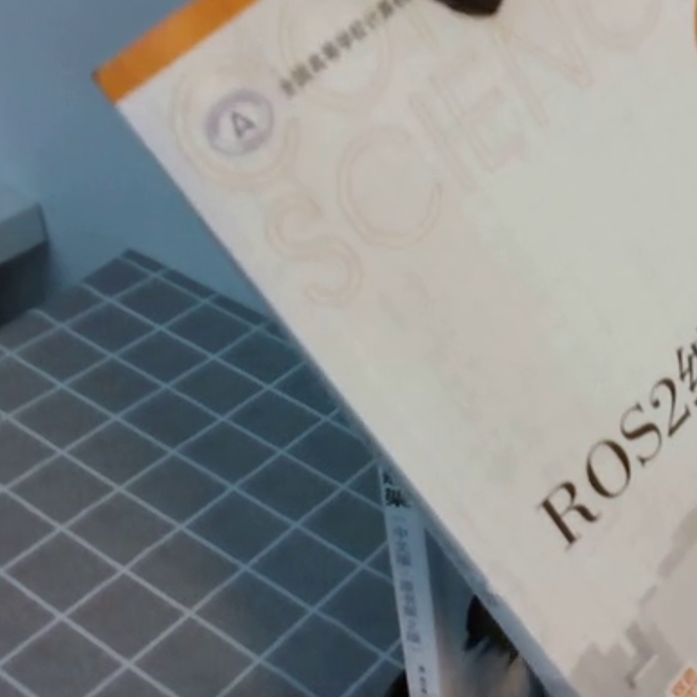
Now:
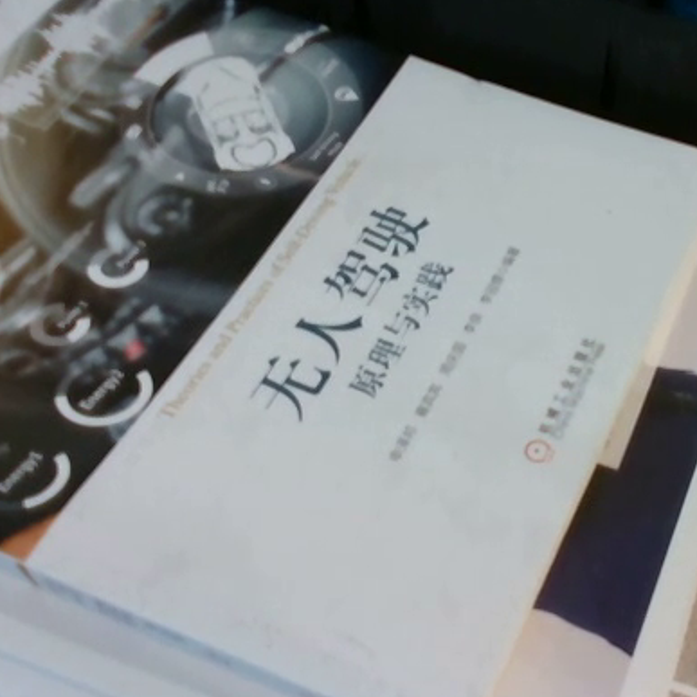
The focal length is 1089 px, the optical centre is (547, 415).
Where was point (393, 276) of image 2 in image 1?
out of view
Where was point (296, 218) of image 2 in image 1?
out of view
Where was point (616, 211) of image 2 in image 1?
out of view
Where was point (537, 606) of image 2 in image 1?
out of view
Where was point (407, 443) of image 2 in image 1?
out of view
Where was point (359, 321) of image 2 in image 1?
out of view
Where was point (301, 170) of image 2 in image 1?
out of view
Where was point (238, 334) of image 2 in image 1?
out of view
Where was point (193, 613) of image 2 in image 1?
out of view
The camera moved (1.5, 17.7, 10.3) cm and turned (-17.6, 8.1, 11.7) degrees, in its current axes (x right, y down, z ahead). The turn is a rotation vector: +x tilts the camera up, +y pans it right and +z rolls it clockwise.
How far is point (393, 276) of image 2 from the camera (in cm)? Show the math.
Same point in image 1: out of view, so can't triangulate
Depth ~ 29.6 cm
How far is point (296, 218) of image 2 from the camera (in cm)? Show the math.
Same point in image 1: out of view, so can't triangulate
Depth ~ 30.4 cm
